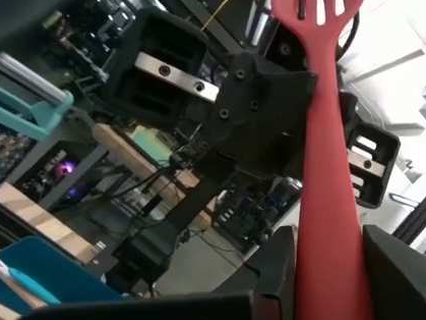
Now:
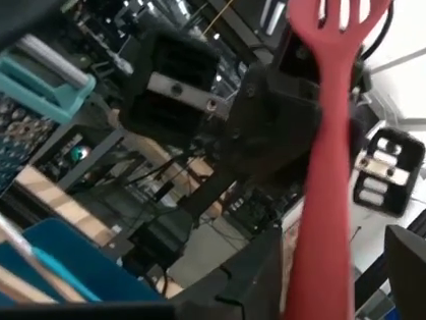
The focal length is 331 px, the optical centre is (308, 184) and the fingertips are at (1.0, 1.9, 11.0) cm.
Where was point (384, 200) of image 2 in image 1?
[361, 193]
